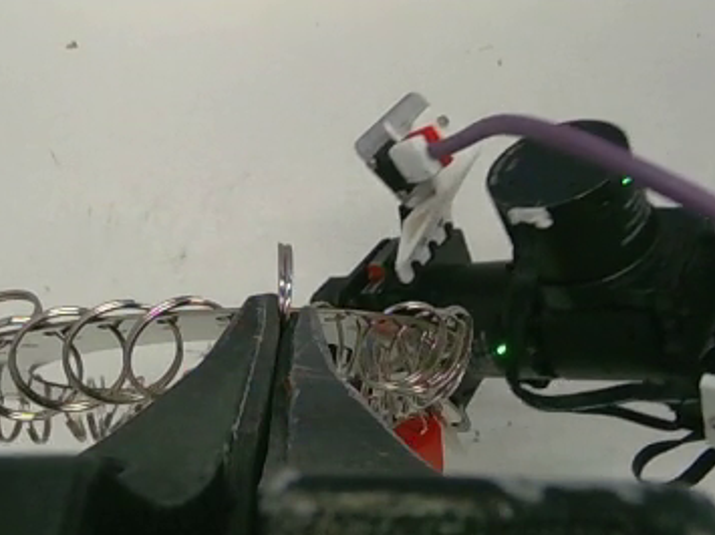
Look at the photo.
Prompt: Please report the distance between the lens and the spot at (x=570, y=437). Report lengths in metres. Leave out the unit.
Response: 0.535

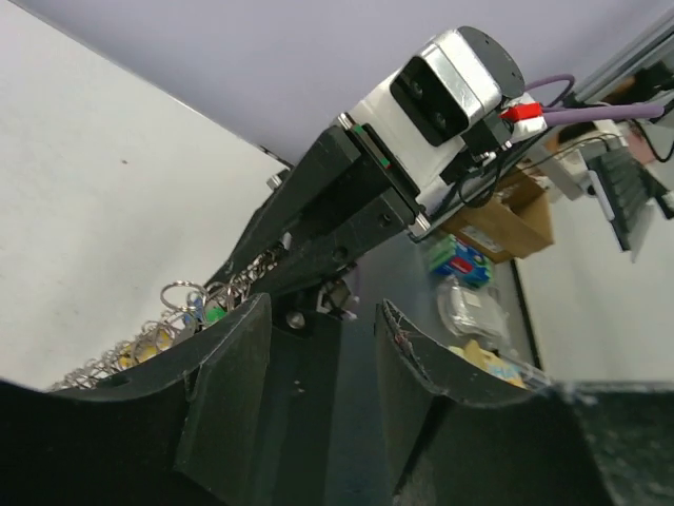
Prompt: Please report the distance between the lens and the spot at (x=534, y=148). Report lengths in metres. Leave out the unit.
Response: 0.764

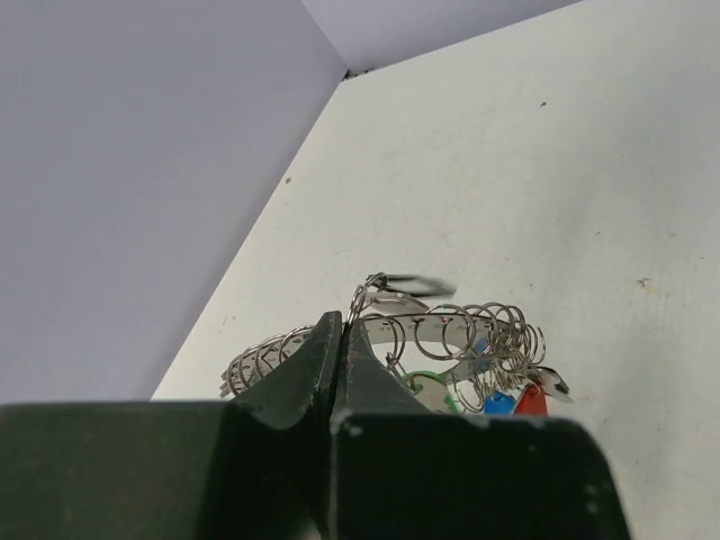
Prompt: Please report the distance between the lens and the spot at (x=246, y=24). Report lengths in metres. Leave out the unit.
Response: 0.745

